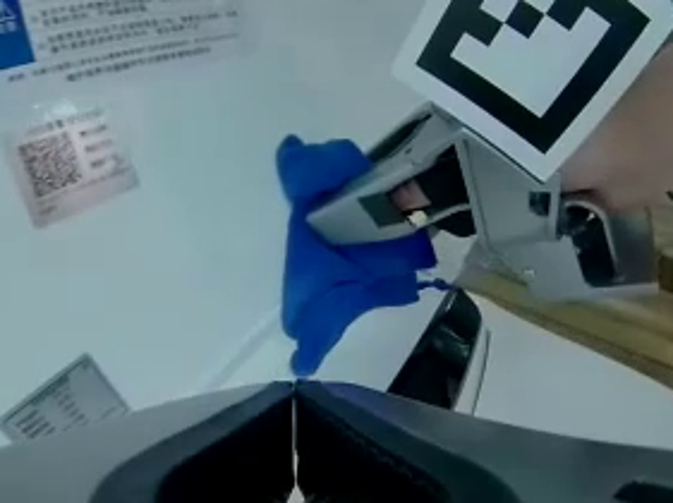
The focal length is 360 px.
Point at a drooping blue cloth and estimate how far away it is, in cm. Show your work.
Position in the image: (331, 288)
Edges: (285, 256), (431, 250)
Size in pixels = sqrt((431 - 285)^2 + (256 - 250)^2) = 146 px
Actual size: about 8.7 cm
Depth = focal length * actual size / size in pixels = 360 * 8.7 / 146 = 21.5 cm
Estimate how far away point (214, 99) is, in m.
0.190
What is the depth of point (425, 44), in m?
0.105
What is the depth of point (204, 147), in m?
0.186
